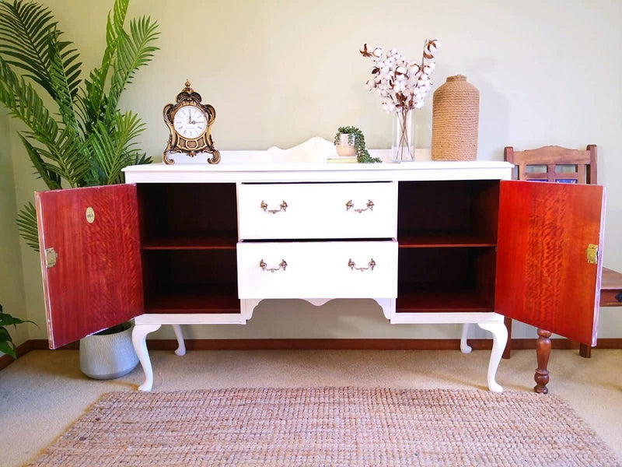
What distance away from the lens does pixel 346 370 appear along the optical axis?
6.77ft

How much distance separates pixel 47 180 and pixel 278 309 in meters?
1.14

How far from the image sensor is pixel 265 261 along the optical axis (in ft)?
5.57

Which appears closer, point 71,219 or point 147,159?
point 71,219

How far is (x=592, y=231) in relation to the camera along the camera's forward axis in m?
1.45

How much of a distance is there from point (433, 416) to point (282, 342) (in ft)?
2.78

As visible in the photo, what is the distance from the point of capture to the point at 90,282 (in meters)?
1.61

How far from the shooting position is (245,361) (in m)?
2.17

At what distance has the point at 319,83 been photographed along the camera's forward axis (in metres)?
2.13

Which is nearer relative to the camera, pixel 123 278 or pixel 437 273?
pixel 123 278

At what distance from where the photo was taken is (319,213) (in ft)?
5.54

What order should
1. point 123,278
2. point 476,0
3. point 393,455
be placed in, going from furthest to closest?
point 476,0 > point 123,278 > point 393,455

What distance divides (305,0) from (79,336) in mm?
1647

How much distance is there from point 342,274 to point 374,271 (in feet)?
0.38

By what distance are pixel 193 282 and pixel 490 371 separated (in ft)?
4.37

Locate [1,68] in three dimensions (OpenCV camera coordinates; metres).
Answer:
(-1.18, -0.63, 1.79)

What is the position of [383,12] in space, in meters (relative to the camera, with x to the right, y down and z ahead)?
(0.32, -0.97, 2.08)

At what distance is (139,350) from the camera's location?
6.08 ft

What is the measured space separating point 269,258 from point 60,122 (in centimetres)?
112

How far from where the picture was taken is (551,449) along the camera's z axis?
148cm

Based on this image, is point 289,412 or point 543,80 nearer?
point 289,412

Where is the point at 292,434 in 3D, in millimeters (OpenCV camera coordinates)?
(-61, 673, 1578)

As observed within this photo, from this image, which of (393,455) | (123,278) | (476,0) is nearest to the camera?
(393,455)
